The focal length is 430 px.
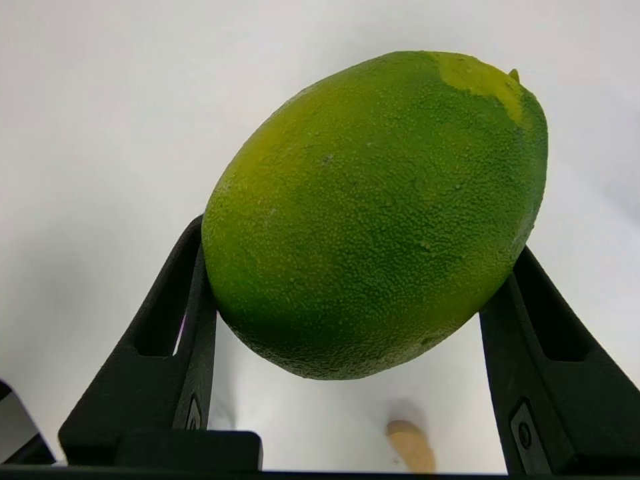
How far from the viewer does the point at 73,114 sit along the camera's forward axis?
36.3 centimetres

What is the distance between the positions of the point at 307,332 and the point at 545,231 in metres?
0.274

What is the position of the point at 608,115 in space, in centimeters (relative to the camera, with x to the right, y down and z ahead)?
(20.6, -8.9, 31.5)

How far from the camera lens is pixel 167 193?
33.9 cm

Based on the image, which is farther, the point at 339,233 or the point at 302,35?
the point at 302,35

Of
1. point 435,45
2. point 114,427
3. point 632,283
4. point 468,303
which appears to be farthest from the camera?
point 435,45

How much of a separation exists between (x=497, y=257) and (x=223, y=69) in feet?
1.078

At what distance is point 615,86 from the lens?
0.318m

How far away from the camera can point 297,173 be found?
80 millimetres

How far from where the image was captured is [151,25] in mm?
371

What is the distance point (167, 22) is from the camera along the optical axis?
0.369m

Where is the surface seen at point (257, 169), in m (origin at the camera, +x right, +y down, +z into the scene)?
(-0.013, -0.014, 0.086)

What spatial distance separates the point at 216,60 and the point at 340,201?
0.327m

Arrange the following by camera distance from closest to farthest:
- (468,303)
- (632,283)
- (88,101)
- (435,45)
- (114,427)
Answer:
(114,427) < (468,303) < (632,283) < (435,45) < (88,101)

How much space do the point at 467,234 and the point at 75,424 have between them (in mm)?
71

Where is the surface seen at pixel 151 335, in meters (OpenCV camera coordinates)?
(-0.034, 0.019, 0.085)

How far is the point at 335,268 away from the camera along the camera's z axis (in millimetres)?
78

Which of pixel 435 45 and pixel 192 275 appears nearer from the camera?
pixel 192 275

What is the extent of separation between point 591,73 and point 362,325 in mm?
337

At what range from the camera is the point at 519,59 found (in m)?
0.330

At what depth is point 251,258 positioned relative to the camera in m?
0.084

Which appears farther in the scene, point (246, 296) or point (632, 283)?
point (632, 283)

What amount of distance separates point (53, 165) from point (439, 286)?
1.240 ft
